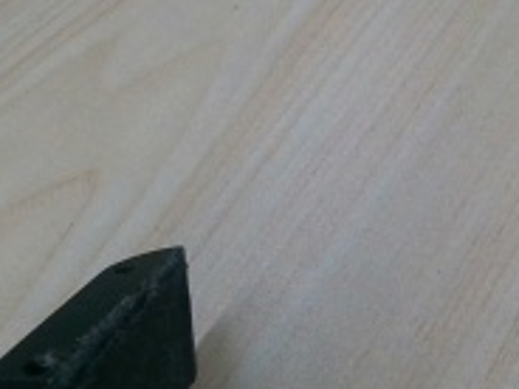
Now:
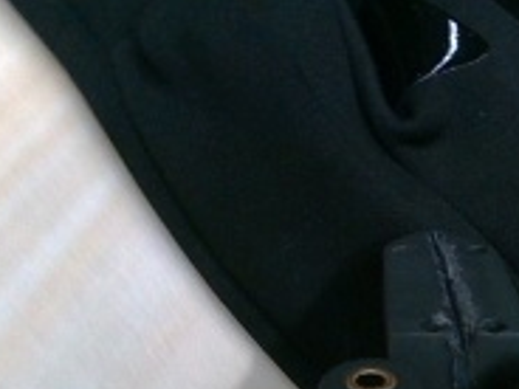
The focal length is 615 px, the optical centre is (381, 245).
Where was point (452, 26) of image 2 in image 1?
out of view
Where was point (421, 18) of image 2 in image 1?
out of view
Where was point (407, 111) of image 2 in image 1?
out of view
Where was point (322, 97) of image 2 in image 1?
out of view
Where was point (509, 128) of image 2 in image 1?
out of view
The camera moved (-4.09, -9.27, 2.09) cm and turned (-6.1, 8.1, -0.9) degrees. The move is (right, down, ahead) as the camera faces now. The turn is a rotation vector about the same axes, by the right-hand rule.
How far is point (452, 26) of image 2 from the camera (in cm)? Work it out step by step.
Match in image 1: out of view, so can't triangulate
Depth by eye ≈ 12.6 cm
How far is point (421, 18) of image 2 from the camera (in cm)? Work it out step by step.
Match in image 1: out of view, so can't triangulate
Depth by eye ≈ 12.6 cm
